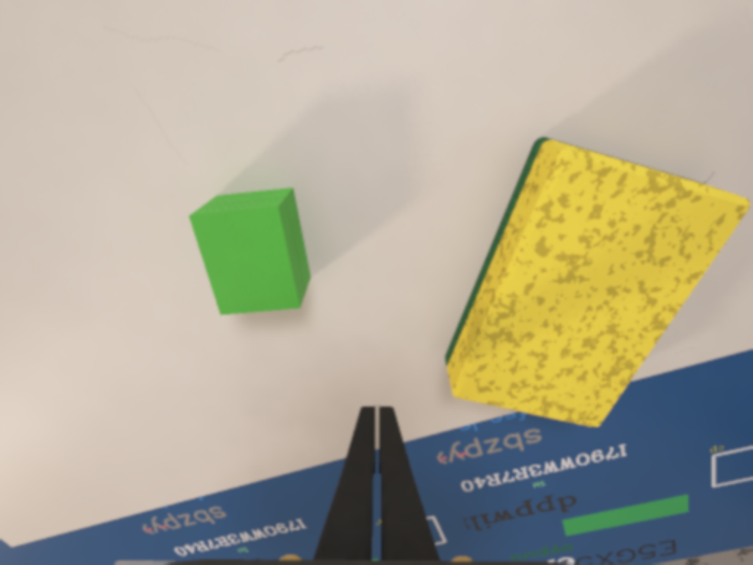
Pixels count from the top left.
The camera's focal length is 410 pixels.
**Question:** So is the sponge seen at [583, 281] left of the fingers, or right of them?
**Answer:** right

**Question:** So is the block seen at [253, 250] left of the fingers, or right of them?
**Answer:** left

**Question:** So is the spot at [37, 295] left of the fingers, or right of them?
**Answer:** left

